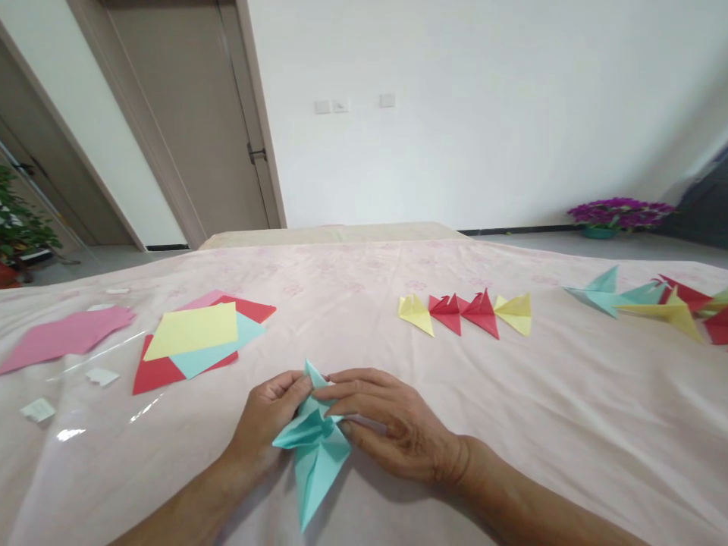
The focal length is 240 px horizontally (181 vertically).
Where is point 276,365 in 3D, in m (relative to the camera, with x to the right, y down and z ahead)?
(-0.137, 0.192, 0.352)

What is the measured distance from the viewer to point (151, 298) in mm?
484

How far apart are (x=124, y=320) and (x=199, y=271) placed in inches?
10.06

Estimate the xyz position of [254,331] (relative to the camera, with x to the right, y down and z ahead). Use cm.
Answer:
(-20.7, 14.6, 41.5)

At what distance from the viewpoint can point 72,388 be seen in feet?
0.876

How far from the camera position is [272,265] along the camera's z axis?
667 mm

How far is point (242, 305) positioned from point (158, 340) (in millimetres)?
170

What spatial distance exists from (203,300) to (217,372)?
249 mm

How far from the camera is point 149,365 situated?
324mm

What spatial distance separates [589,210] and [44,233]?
419.5cm

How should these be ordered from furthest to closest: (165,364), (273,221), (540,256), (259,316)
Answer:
(273,221), (540,256), (259,316), (165,364)

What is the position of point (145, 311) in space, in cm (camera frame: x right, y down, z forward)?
(-48.5, 11.4, 44.0)

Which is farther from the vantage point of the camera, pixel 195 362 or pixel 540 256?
pixel 540 256

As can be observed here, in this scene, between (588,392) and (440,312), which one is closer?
(588,392)

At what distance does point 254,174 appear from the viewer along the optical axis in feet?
5.615

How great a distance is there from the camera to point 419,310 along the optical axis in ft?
1.648

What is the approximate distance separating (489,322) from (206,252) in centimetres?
84.5

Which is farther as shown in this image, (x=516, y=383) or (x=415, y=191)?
(x=415, y=191)

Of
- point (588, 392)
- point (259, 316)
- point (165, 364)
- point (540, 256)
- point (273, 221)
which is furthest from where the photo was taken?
point (273, 221)

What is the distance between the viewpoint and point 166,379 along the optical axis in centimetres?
30.6

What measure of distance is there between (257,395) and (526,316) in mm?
487

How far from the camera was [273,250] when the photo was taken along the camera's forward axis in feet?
2.541

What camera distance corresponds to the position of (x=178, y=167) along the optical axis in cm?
153.9
